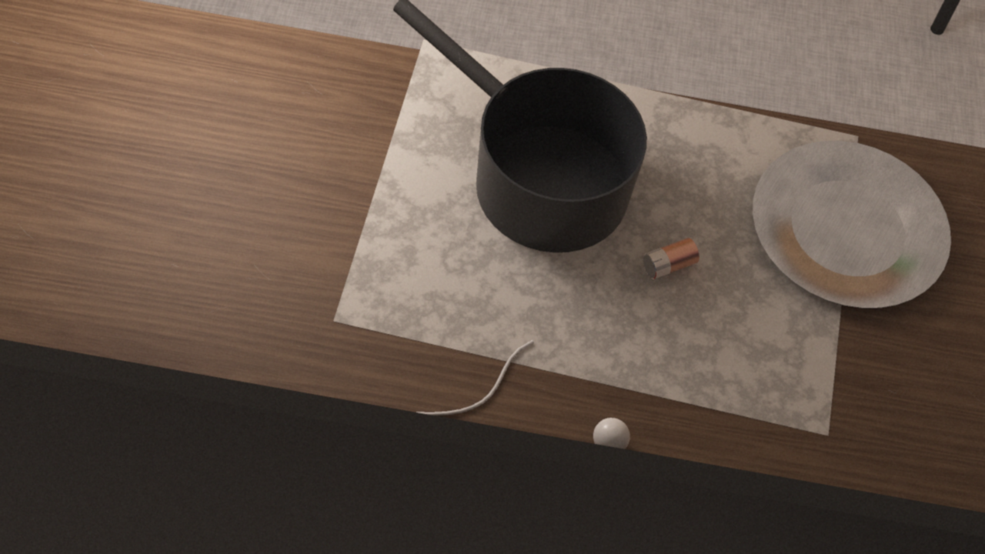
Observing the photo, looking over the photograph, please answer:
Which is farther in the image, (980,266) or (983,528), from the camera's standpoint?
(980,266)

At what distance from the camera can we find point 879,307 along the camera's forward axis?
1750 mm

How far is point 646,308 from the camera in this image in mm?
1743

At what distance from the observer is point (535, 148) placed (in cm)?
185.0

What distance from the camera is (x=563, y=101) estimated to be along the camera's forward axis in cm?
182.7

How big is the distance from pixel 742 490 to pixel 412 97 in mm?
937

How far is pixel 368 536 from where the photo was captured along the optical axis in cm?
126.7

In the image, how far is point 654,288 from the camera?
175.9 centimetres

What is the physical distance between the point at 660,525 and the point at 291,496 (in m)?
0.311

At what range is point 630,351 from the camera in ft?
5.610

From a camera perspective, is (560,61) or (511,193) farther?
(560,61)

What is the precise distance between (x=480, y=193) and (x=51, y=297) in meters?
0.524

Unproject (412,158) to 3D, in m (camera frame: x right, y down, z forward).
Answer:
(-0.102, -0.149, 1.830)

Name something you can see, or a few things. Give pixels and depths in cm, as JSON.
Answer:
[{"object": "pot", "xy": [549, 149], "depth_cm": 185.1}, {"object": "plate", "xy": [851, 224], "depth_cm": 182.9}]

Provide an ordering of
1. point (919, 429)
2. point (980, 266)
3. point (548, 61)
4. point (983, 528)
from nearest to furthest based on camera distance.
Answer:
1. point (983, 528)
2. point (919, 429)
3. point (980, 266)
4. point (548, 61)

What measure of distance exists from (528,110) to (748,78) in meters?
1.092

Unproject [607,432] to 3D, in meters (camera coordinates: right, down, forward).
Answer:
(0.128, 0.173, 1.609)

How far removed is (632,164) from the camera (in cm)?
179.9
